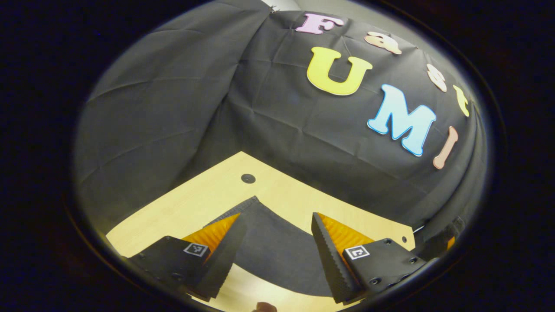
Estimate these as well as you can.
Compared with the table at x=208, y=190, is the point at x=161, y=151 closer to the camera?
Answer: Nope
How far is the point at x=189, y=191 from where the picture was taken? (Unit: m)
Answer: 0.381
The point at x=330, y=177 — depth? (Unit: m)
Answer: 0.719
